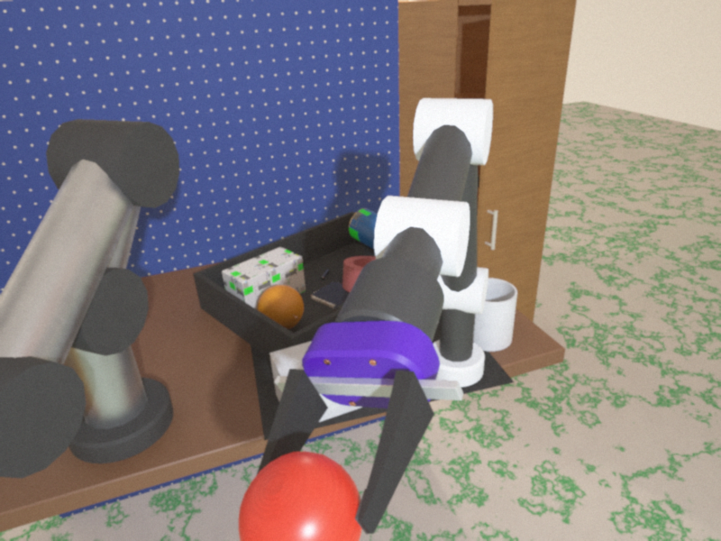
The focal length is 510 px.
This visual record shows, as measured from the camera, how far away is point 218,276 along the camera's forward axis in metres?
0.972

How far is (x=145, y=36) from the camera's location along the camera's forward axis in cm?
101.3

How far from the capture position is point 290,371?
344 mm

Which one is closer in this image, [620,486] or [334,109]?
[334,109]

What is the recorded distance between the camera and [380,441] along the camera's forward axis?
0.924 feet

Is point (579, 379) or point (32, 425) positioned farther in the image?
point (579, 379)

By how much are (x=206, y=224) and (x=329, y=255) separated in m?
0.312

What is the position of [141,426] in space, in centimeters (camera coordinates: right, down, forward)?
(-28.1, 20.0, 66.0)

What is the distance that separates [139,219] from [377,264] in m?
0.938

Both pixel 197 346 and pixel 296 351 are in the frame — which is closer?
pixel 296 351

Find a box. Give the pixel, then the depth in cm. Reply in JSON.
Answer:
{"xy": [264, 275], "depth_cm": 92.6}

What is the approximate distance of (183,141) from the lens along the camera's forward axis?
3.673ft

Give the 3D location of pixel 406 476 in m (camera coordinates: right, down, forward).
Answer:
(0.133, 0.602, 1.505)

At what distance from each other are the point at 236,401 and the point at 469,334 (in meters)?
0.348

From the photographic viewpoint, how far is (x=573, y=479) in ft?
4.827

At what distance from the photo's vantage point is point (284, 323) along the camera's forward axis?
0.857 metres

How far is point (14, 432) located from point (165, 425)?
0.262 meters

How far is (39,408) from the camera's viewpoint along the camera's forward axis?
46.0 cm
